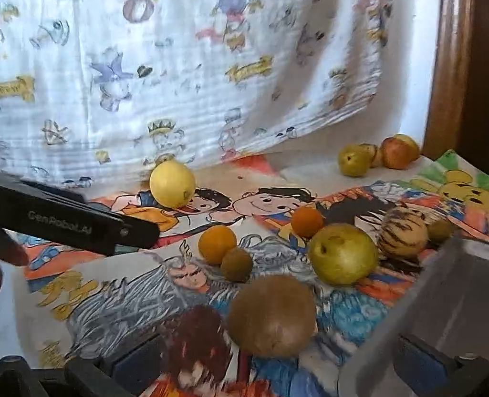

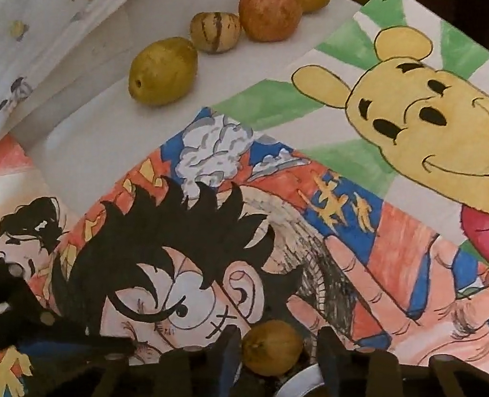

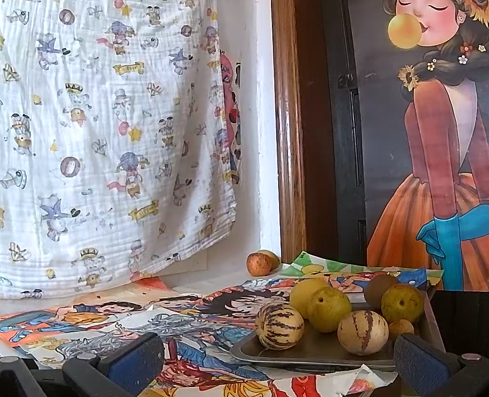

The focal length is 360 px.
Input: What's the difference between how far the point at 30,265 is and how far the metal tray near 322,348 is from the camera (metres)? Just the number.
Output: 0.131
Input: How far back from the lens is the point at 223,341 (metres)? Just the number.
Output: 0.379
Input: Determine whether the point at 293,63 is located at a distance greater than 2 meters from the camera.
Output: Nope.
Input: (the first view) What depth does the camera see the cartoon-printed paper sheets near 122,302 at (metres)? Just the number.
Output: 0.248
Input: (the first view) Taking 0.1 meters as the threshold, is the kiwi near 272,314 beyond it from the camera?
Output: Yep.
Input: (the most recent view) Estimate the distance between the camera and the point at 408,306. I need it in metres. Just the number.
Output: 0.357
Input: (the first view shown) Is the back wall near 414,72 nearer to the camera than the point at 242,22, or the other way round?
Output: point at 242,22
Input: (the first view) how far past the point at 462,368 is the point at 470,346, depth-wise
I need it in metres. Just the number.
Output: 0.143
